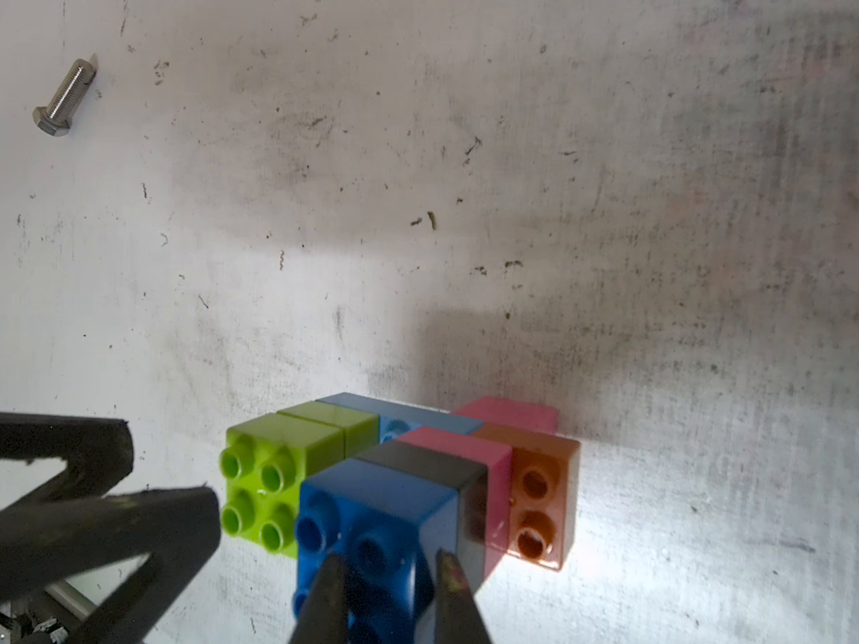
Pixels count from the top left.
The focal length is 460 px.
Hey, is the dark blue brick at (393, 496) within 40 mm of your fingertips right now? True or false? true
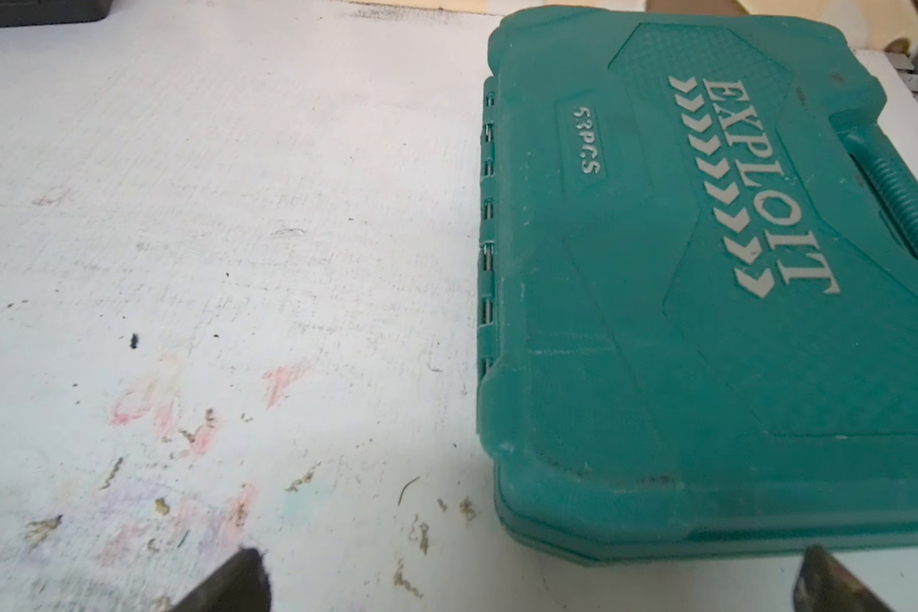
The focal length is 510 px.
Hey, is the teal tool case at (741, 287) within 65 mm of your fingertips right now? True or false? false
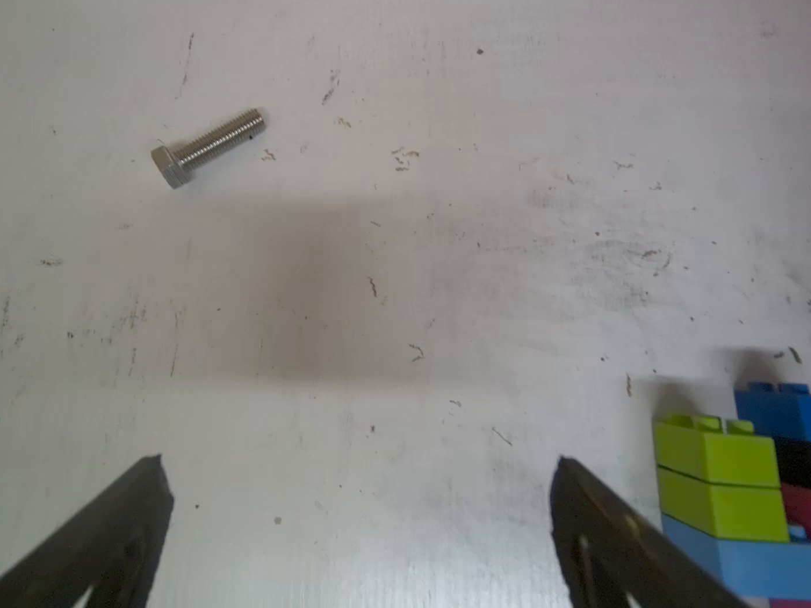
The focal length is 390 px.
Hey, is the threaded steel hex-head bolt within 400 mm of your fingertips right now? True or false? true
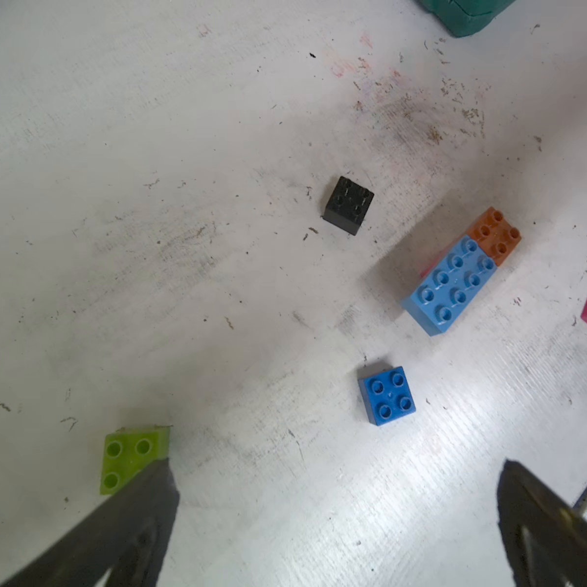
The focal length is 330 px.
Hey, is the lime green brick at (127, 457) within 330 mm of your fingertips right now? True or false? true
